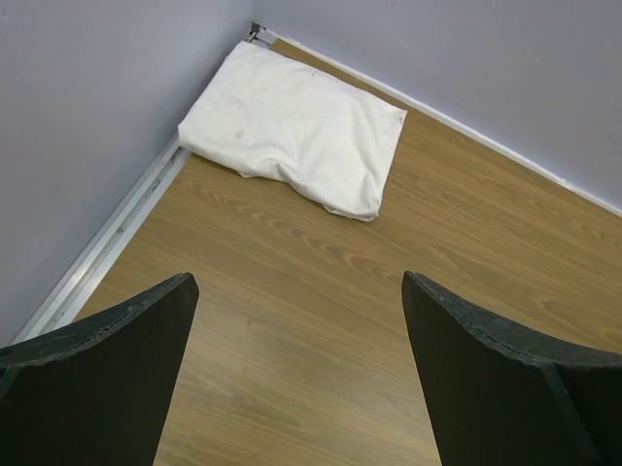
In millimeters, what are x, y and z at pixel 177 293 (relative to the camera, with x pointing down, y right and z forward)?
(19, -46, 129)

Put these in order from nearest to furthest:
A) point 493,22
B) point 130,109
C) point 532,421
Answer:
1. point 532,421
2. point 130,109
3. point 493,22

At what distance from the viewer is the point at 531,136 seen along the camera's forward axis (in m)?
0.635

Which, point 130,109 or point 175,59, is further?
point 175,59

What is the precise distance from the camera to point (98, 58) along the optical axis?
34.5cm

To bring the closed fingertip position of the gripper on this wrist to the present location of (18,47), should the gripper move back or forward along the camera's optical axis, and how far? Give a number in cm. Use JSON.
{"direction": "forward", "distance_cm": 11.8}

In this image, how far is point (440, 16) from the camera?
535 millimetres

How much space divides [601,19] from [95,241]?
2.241 ft

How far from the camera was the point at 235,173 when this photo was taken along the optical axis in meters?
0.516

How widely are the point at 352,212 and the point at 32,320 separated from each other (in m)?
0.398

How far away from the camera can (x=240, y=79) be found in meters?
0.555

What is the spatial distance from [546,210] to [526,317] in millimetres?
204

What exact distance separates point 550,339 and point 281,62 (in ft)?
1.943

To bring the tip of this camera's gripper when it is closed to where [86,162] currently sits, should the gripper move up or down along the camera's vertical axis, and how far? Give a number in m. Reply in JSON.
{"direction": "up", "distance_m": 0.096}

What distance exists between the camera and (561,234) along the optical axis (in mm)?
618

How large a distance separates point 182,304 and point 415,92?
2.051 ft

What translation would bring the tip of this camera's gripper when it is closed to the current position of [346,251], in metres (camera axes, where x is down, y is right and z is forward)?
(0.002, 0.050, 0.362)

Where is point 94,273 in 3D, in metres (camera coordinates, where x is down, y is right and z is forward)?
(0.040, -0.255, 0.439)

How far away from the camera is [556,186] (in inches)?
25.96

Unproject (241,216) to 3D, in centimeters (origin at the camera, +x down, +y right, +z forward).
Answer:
(-2.8, -9.4, 49.5)

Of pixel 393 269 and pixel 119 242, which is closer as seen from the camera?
pixel 119 242

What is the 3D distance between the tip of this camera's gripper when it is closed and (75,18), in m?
0.305

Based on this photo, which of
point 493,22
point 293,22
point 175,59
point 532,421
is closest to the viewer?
point 532,421

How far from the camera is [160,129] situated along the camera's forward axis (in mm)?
518

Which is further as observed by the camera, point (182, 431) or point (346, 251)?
point (346, 251)

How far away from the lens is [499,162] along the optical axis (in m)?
0.646

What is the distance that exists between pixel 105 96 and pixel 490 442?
0.431m
